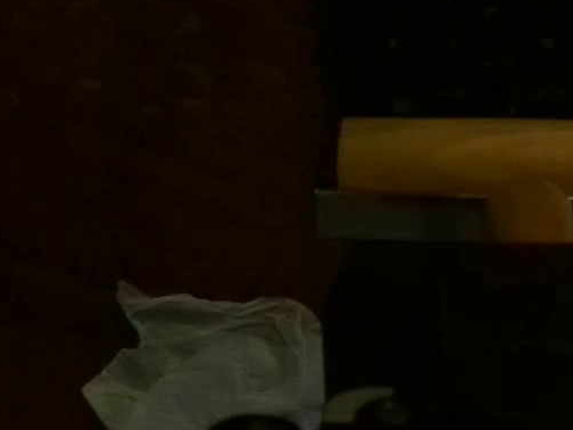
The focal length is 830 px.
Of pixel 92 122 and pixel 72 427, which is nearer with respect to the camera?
pixel 92 122

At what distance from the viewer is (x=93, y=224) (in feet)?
1.28

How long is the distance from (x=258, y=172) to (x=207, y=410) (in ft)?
0.38

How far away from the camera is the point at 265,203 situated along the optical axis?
37.5cm

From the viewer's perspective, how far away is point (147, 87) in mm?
368

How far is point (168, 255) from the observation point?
38.9 centimetres

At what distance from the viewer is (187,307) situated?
15.33 inches

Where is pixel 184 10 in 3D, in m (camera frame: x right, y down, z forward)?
(-0.040, -0.082, 0.357)

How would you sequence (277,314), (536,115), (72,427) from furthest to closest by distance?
(72,427)
(277,314)
(536,115)

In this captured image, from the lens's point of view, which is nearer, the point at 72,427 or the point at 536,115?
the point at 536,115

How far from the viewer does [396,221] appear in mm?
206

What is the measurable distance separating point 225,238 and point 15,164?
94 mm

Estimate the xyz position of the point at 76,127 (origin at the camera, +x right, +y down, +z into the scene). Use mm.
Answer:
(-87, -36, 378)

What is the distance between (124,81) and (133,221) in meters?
0.06

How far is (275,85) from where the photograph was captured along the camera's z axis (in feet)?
1.18

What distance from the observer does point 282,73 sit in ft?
1.18

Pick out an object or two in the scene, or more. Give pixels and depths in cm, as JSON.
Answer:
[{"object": "cylinder", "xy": [517, 155], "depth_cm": 20.1}]

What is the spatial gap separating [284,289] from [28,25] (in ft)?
0.50
